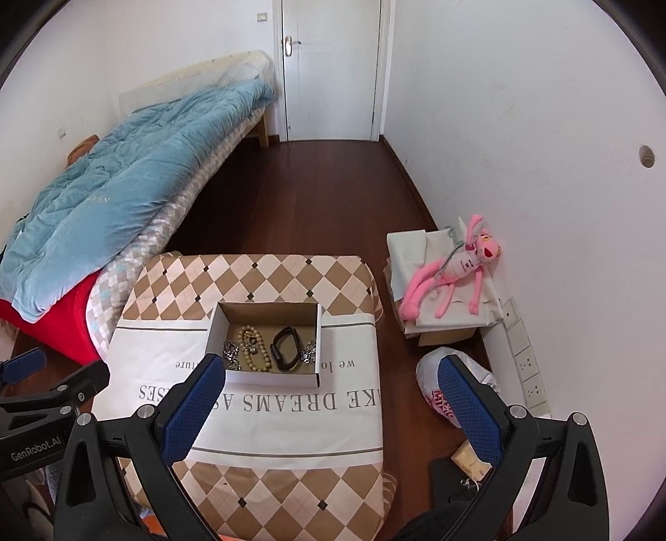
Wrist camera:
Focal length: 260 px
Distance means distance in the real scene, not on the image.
(1) how far away is pixel [321, 89] from pixel [164, 336]
Solution: 87.9 inches.
(2) how far away is pixel [406, 258] from pixel [239, 465]
Solution: 32.5 inches.
(3) how far away is pixel [515, 253] from pixel [234, 216]
Solution: 54.4 inches.
(4) pixel [239, 465] further from lens than pixel [419, 106]
Write 1 for yes and 0 for no.
Solution: 0
(5) depth check: pixel [164, 336] beyond pixel [234, 216]? Write 1 for yes and 0 for no.
Solution: 0
